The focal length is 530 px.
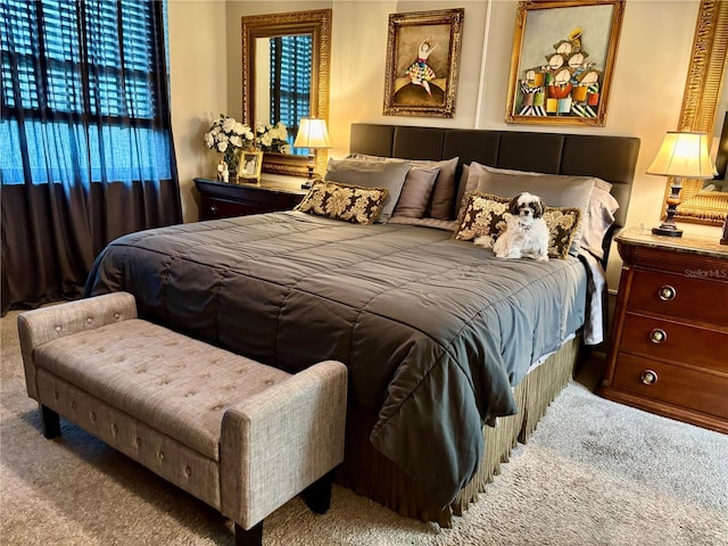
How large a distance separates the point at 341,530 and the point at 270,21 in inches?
154

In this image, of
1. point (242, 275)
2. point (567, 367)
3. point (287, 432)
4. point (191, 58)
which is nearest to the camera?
point (287, 432)

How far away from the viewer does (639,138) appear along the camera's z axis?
2982 millimetres

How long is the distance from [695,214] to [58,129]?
13.0ft

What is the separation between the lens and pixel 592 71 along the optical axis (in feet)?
10.00

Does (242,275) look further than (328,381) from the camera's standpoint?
Yes

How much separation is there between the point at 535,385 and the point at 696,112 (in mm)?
1753

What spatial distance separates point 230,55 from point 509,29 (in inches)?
97.7

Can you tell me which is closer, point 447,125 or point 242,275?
point 242,275

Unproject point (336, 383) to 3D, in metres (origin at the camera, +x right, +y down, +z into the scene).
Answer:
(-0.09, 0.35, 1.64)

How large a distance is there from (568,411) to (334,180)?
6.44 ft

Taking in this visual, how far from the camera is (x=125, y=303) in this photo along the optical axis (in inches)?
90.0

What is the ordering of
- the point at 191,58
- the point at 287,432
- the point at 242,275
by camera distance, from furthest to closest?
the point at 191,58, the point at 242,275, the point at 287,432

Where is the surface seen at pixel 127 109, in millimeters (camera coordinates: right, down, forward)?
(-1745, -1207, 3891)

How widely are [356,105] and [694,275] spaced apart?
2.59 meters

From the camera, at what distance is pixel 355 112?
159 inches

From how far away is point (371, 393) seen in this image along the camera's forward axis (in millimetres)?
1662

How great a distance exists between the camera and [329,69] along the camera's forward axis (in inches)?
161

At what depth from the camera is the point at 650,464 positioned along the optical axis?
7.15 feet

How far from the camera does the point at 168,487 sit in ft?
6.21

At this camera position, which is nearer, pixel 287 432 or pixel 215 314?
pixel 287 432

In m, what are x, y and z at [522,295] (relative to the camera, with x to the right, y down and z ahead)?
(0.60, 0.08, 1.98)

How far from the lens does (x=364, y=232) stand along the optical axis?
2902 mm
